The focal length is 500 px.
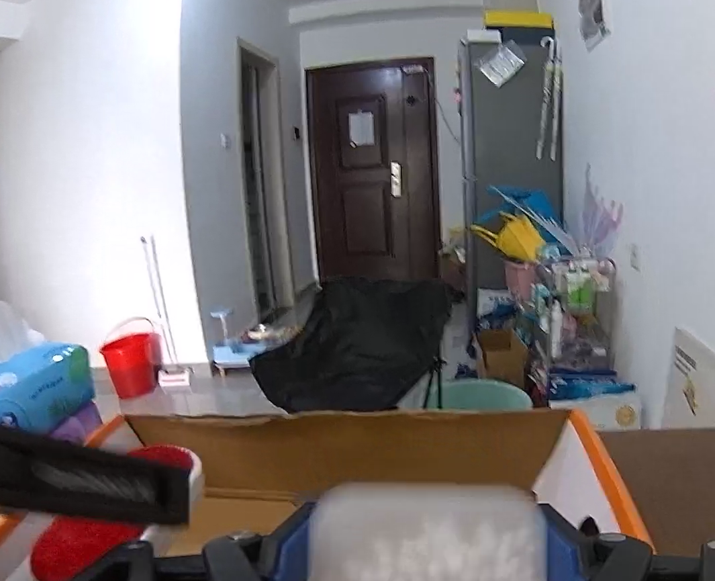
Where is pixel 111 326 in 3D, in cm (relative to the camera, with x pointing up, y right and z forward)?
(-14.4, -147.9, 273.8)

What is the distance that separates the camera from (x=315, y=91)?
4.385 m

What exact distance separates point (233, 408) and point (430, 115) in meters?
3.124

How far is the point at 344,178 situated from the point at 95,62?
2555 mm

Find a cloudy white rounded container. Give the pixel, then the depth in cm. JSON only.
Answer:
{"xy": [428, 568], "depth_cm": 9.7}

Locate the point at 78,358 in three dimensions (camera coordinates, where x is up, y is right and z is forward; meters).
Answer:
(-0.045, -0.242, 0.382)

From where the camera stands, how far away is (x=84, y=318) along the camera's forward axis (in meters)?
2.759

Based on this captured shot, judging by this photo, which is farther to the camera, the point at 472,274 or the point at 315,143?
the point at 315,143

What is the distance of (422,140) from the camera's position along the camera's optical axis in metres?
4.333

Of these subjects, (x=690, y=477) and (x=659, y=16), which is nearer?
(x=690, y=477)

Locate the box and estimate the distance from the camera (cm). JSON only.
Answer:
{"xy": [361, 447], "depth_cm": 31.0}

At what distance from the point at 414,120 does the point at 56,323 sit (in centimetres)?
328.0

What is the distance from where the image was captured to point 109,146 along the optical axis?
250.6cm

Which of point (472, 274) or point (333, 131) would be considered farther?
point (333, 131)

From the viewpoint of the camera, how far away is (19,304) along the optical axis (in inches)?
111.80

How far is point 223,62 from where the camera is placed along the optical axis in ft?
9.554

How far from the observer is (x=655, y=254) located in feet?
4.306

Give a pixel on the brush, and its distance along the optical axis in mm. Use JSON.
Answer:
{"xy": [79, 548], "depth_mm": 163}

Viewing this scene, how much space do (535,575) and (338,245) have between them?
4590 mm

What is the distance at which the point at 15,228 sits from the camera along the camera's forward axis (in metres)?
2.725
